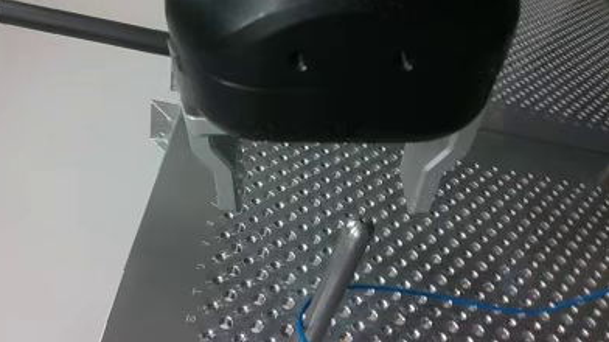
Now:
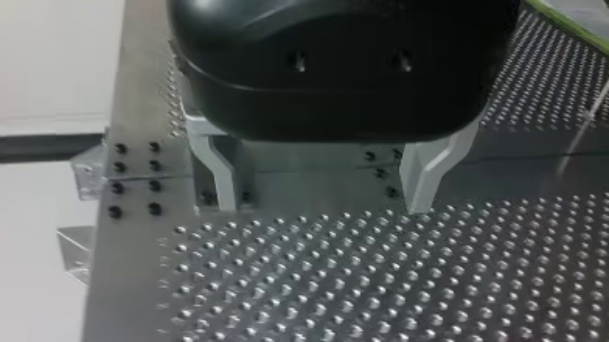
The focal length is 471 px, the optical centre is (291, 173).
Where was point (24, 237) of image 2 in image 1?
[125, 99]
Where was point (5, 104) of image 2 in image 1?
[126, 0]
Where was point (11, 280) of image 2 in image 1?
[112, 125]
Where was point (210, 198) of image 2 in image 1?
hidden
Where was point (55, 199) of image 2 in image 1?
[152, 80]
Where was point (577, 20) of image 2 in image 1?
out of view
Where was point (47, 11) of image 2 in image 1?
out of view
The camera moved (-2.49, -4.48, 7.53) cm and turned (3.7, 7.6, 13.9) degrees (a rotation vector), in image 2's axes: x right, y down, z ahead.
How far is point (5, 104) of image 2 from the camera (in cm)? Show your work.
Same point in image 1: (126, 0)
Lens distortion: small
Without the rotation = (126, 0) rotated by (-3.7, -7.6, -13.9) degrees = (21, 78)
Shift in y = 78 - 104 = -26 px
Pixels from centre = 78 - 173 = -95 px
Depth = (focal length * move down - pixels from centre * move ahead) / shift = (471 * (-4.48) - (-95) * 7.53) / (-26) = (-2110.08 - (-715.35)) / (-26) = -1394.73 / (-26) = 53.6 cm
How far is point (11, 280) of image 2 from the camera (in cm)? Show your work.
Same point in image 1: (112, 125)
Lens distortion: small
Without the rotation = (112, 125) rotated by (-3.7, -7.6, -13.9) degrees = (34, 208)
Shift in y = 208 - 280 = -72 px
Pixels from centre = 208 - 173 = 35 px
Depth = (focal length * move down - pixels from centre * move ahead) / shift = (471 * (-4.48) - 35 * 7.53) / (-72) = (-2110.08 - 263.55) / (-72) = -2373.63 / (-72) = 33.0 cm
